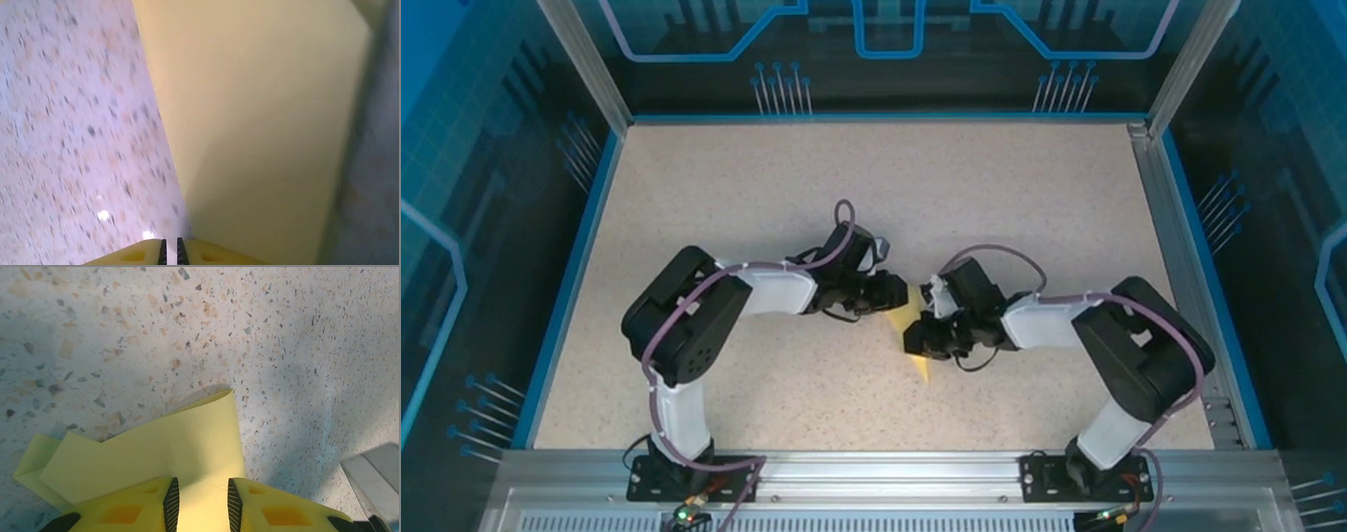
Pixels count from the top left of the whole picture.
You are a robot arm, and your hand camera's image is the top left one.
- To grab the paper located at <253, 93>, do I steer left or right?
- It's right for the paper located at <253, 93>.
